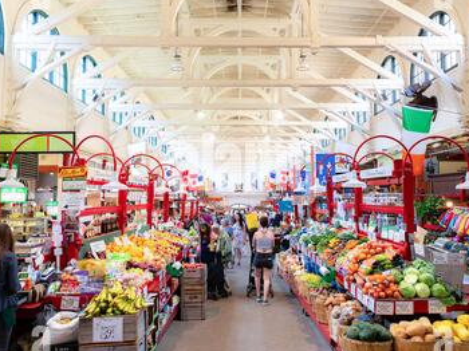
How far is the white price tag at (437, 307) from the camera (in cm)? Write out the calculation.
Opposite edges: (427, 306), (446, 306)
True span ≈ 17.8 cm
Apparent span = 446 - 427 = 19 px
Focal length ≈ 400 px
Distance = focal length × true span / apparent span = 400 × 17.8 / 19 = 374.7 cm
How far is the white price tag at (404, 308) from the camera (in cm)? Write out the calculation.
Opposite edges: (394, 307), (414, 307)
True span ≈ 18.2 cm
Apparent span = 414 - 394 = 20 px
Distance = focal length × true span / apparent span = 400 × 18.2 / 20 = 364.0 cm
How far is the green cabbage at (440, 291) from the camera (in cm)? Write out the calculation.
Opposite edges: (430, 292), (449, 292)
True span ≈ 17.3 cm
Apparent span = 449 - 430 = 19 px
Distance = focal length × true span / apparent span = 400 × 17.3 / 19 = 364.2 cm
